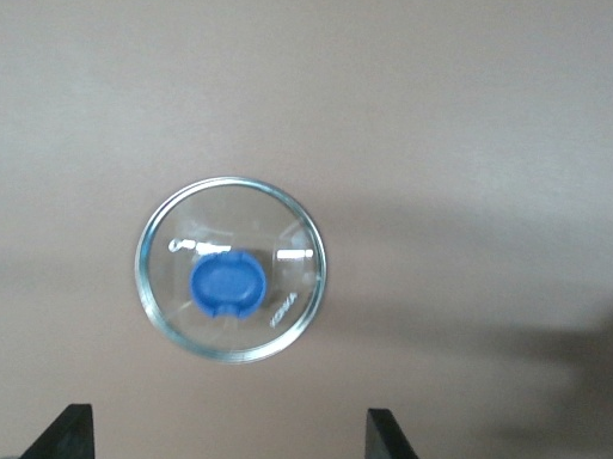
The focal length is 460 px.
What's smaller in real life, the lid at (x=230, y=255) or the blue knob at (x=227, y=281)?

The blue knob.

To move the lid at (x=230, y=255) onto the spot where the blue knob at (x=227, y=281) is, which way and how far in camera left/right, up/down and forward/back? (Unit: centimeters) Round it.

Left by 0 cm, then down by 2 cm, then forward by 0 cm.

